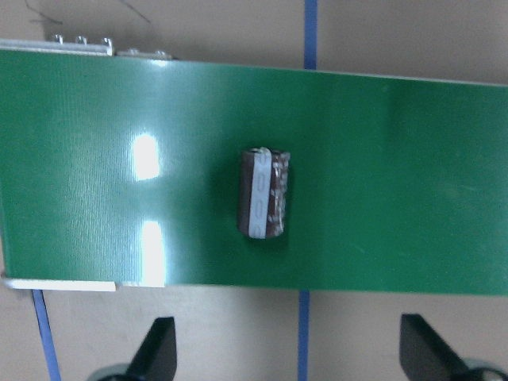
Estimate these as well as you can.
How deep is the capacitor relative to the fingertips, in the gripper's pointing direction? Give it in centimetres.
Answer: About 7.4 centimeters, forward only.
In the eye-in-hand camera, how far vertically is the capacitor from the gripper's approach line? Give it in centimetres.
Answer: The capacitor is 6.2 centimeters up.
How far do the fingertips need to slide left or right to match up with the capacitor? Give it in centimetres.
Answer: 0.8 centimeters left, roughly.
